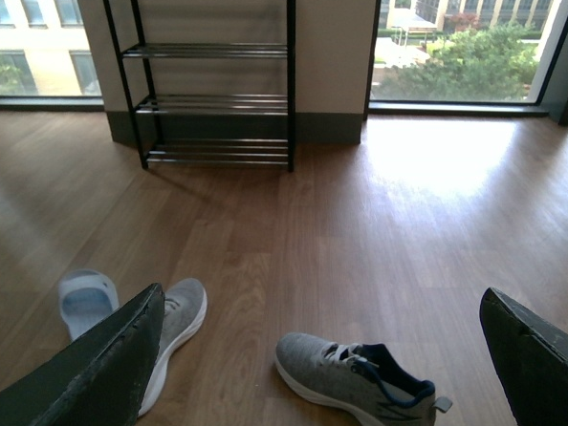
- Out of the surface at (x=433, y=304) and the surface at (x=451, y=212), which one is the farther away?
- The surface at (x=451, y=212).
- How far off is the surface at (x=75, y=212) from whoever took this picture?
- About 100.7 cm.
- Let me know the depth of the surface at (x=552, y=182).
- About 116.6 cm.
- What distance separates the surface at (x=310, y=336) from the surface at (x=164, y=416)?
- About 24.4 cm.
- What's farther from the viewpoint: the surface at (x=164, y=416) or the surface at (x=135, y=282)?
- The surface at (x=135, y=282).
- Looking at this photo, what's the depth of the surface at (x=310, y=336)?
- About 59.4 cm.
